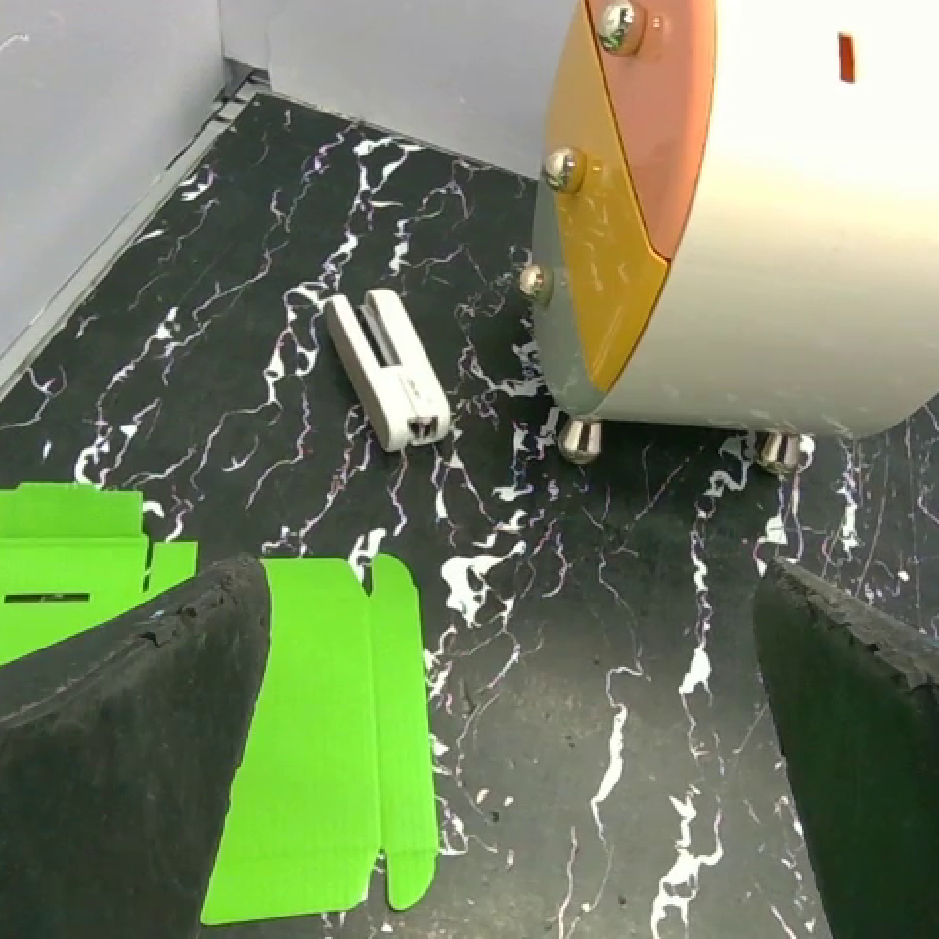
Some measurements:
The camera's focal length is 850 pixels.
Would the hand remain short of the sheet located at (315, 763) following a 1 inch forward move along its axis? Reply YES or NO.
YES
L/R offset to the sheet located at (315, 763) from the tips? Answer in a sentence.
Compared with the fingertips, the sheet located at (315, 763) sits off to the side by 8.7 centimetres to the left.
